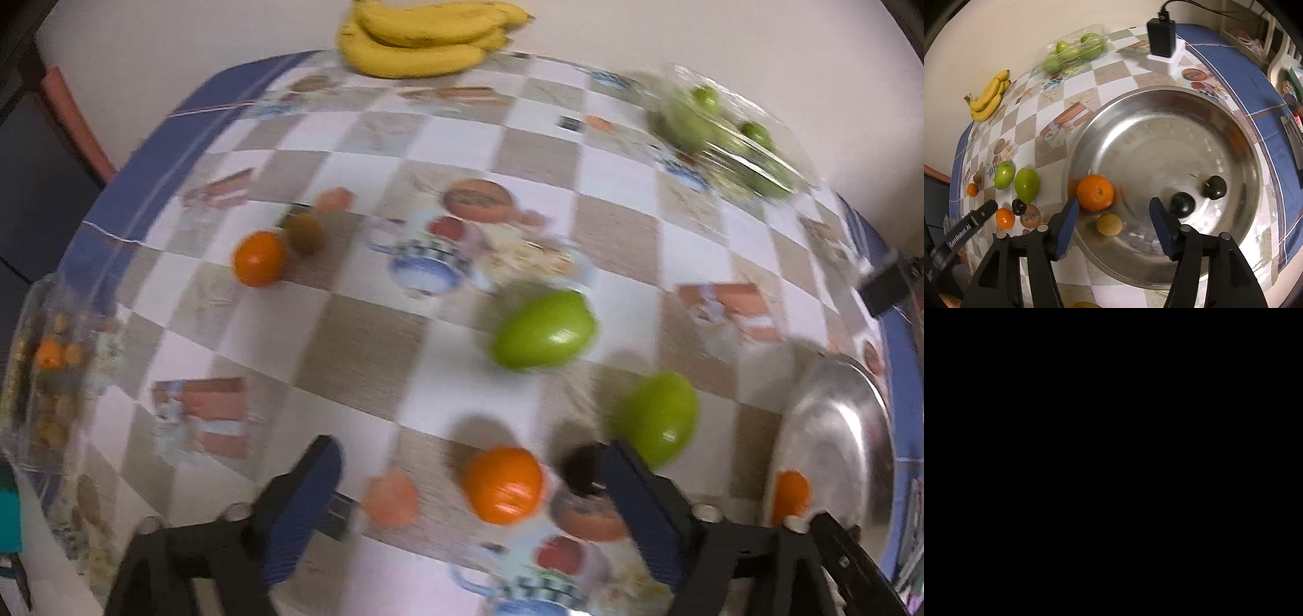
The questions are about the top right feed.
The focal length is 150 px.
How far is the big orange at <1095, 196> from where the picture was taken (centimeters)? 14
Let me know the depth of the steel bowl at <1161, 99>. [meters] 0.17
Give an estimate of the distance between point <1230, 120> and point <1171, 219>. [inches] 6
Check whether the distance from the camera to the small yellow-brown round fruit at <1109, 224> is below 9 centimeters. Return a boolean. False
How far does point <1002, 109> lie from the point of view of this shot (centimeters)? 33
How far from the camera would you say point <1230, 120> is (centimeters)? 13
